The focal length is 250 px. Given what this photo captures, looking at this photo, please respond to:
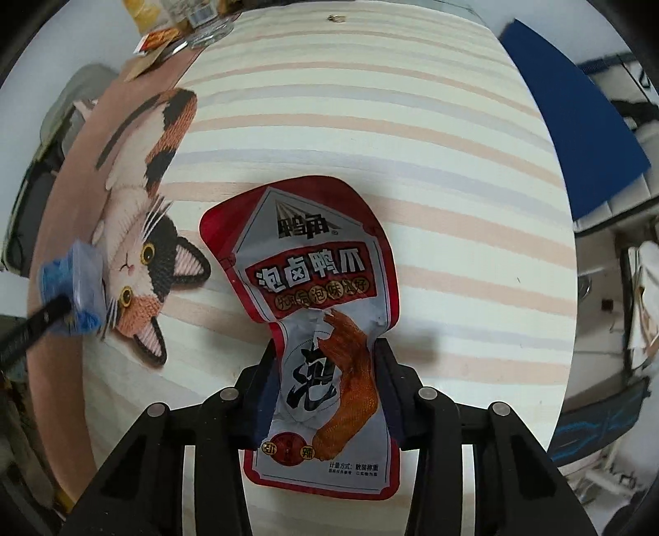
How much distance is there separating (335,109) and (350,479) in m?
0.20

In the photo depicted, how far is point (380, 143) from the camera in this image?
0.13 metres

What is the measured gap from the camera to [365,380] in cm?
10.5

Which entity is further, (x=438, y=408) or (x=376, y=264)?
(x=376, y=264)

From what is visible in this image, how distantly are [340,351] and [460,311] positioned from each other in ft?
0.20

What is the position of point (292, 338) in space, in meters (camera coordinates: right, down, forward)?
(-0.015, 0.026, 0.111)

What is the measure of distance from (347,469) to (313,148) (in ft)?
0.55

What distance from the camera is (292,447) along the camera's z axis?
0.10m

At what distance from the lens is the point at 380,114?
132 millimetres

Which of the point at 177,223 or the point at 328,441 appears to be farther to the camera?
the point at 177,223

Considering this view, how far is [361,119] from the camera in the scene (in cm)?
13.2

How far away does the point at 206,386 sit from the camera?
0.11m

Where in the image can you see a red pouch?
(313, 280)

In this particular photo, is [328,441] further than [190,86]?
No

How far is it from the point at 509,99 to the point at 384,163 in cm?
15.6

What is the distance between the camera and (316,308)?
11.3 cm

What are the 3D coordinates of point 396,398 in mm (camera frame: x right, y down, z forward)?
(23, 39, 77)

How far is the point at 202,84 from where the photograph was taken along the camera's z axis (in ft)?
0.52
